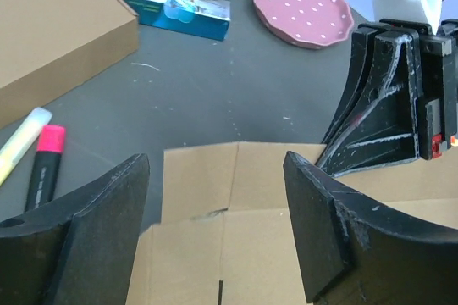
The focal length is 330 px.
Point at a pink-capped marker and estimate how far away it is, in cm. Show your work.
Pixel: (43, 170)
Opposite edges: (33, 166), (58, 171)
Size in pixels = sqrt((58 - 33)^2 + (171 - 166)^2) = 25 px
Physical size: about 2.7 cm
Depth = focal length * physical size / size in pixels = 330 * 2.7 / 25 = 35.6 cm
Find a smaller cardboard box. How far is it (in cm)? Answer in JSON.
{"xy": [23, 26], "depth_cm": 38.9}
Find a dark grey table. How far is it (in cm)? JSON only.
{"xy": [192, 85], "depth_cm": 48.2}
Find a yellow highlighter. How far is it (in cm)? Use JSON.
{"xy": [9, 164], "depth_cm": 35.7}
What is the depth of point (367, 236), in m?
0.067
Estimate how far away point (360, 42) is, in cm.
25.2
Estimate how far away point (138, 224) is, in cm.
13.3
